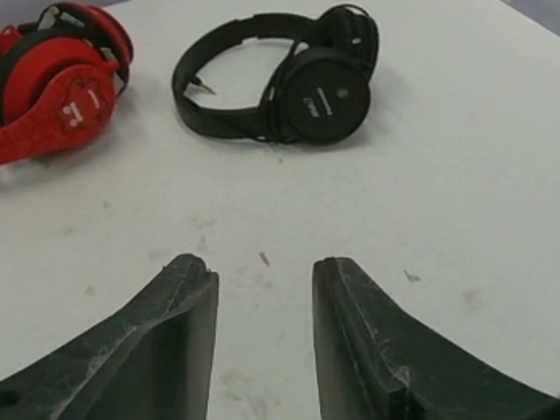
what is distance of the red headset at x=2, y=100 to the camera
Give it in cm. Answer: That's 48.2 centimetres.
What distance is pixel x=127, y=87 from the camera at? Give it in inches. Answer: Somewhere near 23.5 inches.
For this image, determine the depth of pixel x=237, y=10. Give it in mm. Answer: It's roughly 690 millimetres from the lens.
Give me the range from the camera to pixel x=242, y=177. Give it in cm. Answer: Looks like 50.6 centimetres.
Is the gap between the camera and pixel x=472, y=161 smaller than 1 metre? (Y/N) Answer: Y
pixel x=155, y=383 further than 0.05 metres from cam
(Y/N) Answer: Y
